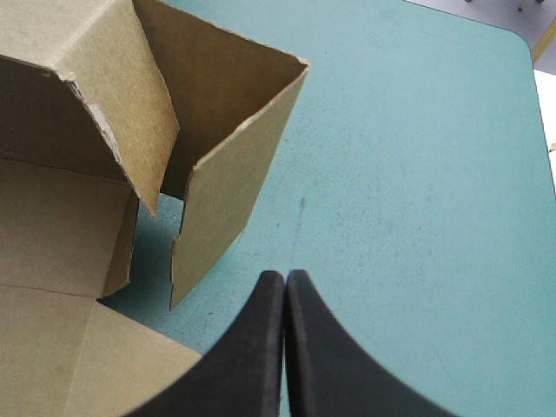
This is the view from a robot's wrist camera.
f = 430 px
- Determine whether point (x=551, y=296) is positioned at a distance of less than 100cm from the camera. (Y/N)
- Y.
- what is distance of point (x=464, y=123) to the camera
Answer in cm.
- I'd say 54.8cm.
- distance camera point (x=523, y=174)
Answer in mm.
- That's 534mm.
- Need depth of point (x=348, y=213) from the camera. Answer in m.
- Close to 0.457m.
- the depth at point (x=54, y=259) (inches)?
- 13.5in from the camera.
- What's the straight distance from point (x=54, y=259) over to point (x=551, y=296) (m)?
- approx 0.492m
